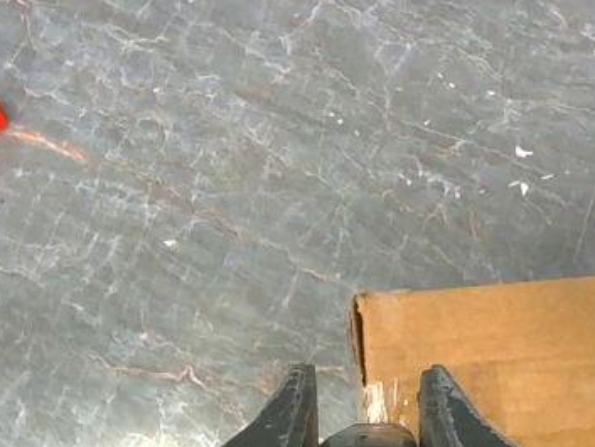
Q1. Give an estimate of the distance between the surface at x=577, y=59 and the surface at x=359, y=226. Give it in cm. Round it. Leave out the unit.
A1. 19

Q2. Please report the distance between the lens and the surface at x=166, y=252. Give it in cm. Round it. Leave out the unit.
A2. 46

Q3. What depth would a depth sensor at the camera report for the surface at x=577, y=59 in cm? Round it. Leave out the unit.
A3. 48

